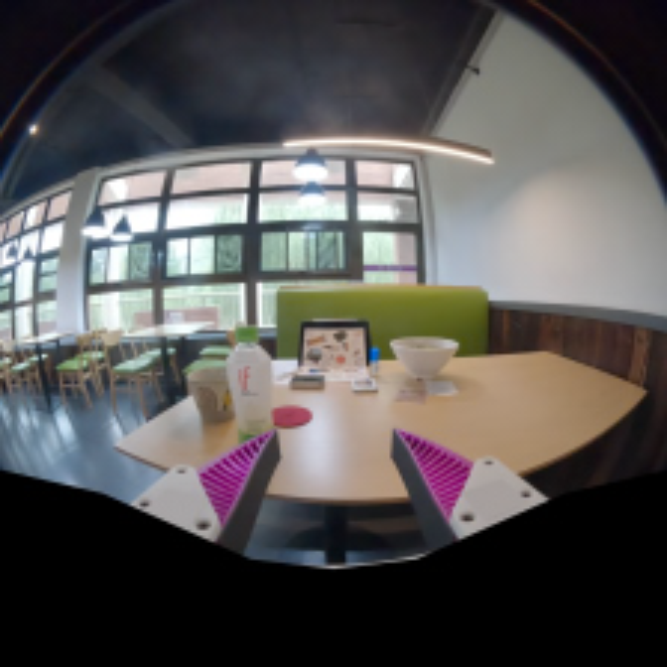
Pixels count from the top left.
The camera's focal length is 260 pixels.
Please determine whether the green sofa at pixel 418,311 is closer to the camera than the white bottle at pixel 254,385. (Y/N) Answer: N
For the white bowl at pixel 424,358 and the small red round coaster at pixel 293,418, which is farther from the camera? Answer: The white bowl
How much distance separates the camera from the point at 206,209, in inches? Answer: 116.3 inches
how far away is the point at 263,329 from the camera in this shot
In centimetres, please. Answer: 328.7 centimetres
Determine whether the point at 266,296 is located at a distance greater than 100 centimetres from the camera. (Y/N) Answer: Y
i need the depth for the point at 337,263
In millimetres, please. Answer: 3300 millimetres
